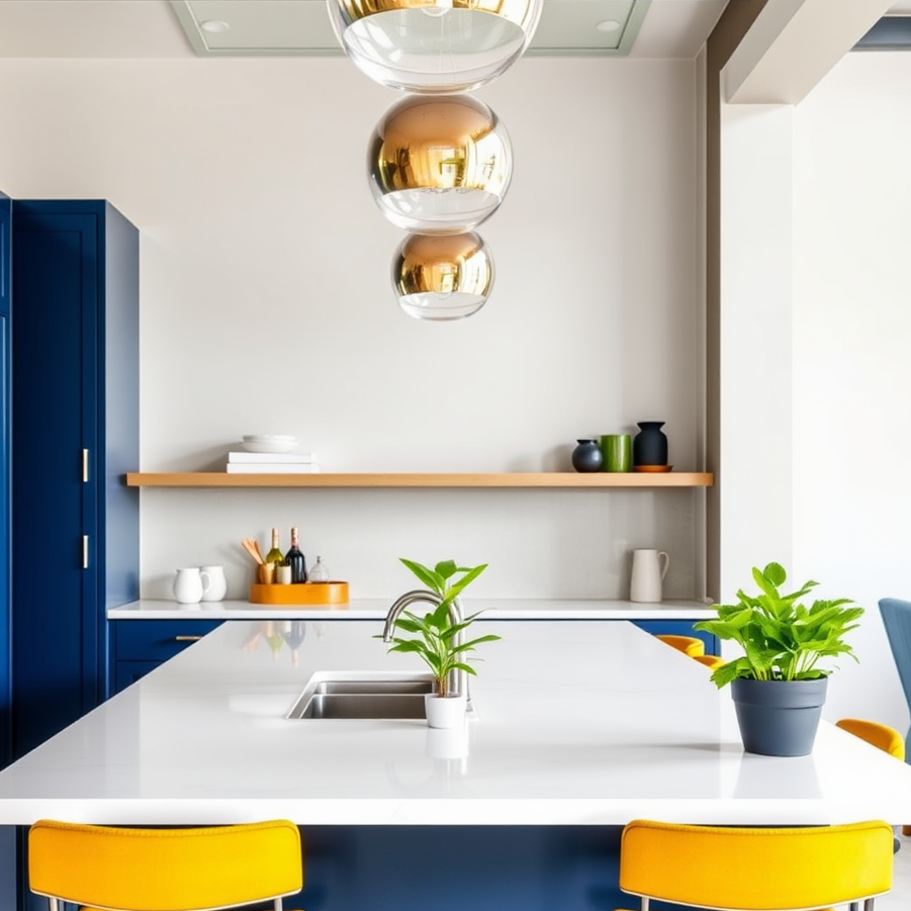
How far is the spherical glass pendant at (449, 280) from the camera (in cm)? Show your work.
Edges: (392, 275), (493, 275)
True span ~ 26.1 cm
Apparent span = 493 - 392 = 101 px
Focal length ~ 1140 px
Depth = focal length * true span / apparent span = 1140 * 26.1 / 101 = 294.6 cm
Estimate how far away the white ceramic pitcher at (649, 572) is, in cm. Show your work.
Edges: (649, 549), (649, 602)
True span ~ 23.8 cm
Apparent span = 602 - 549 = 53 px
Depth = focal length * true span / apparent span = 1140 * 23.8 / 53 = 511.9 cm
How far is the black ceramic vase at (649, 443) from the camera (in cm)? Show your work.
Edges: (651, 420), (651, 471)
True span ~ 22.3 cm
Apparent span = 471 - 420 = 51 px
Depth = focal length * true span / apparent span = 1140 * 22.3 / 51 = 498.5 cm
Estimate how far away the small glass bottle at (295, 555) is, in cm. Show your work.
Edges: (291, 528), (305, 582)
True span ~ 25.1 cm
Apparent span = sqrt((305 - 291)**2 + (582 - 528)**2) = 56 px
Depth = focal length * true span / apparent span = 1140 * 25.1 / 56 = 511.0 cm
